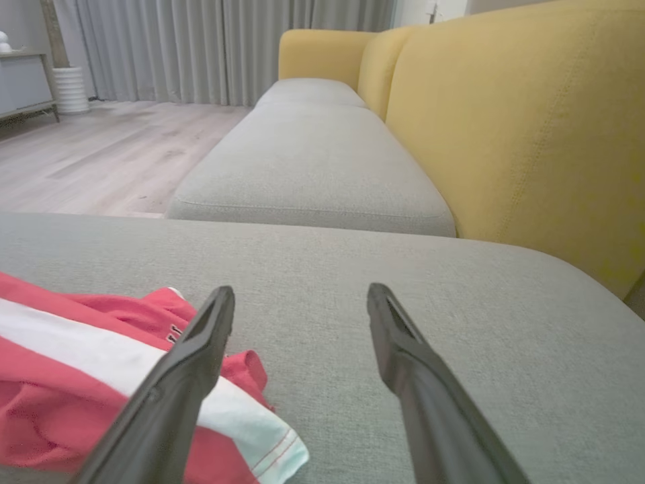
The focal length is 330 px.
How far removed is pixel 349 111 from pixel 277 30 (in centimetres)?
254.5

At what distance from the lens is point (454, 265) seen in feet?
1.28

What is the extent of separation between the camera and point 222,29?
3282mm

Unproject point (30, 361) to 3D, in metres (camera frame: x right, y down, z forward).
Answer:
(-0.154, 0.063, 0.155)

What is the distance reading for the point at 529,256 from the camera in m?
0.46

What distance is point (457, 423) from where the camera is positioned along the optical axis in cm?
6.1

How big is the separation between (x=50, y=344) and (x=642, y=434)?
390mm

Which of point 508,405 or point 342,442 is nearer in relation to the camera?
point 342,442

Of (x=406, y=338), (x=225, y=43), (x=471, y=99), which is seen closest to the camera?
(x=406, y=338)

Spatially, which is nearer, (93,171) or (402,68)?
(402,68)

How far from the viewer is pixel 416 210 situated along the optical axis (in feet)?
2.05

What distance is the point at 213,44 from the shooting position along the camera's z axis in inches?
131.24

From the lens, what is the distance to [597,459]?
0.20 m

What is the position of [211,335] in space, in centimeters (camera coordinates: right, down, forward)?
(-3.0, 2.5, 8.5)

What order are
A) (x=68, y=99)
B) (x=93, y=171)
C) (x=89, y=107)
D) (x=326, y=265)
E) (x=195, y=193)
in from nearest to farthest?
1. (x=326, y=265)
2. (x=195, y=193)
3. (x=93, y=171)
4. (x=68, y=99)
5. (x=89, y=107)

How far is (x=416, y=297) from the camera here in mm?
325

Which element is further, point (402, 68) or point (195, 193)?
point (402, 68)

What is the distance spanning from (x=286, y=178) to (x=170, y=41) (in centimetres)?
356.9

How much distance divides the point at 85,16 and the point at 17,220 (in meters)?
4.03

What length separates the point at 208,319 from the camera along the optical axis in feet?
0.30

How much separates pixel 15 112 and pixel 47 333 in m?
2.89

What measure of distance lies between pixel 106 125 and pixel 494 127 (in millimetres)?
2860

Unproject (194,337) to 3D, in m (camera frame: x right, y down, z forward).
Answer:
(-0.034, 0.025, 0.083)
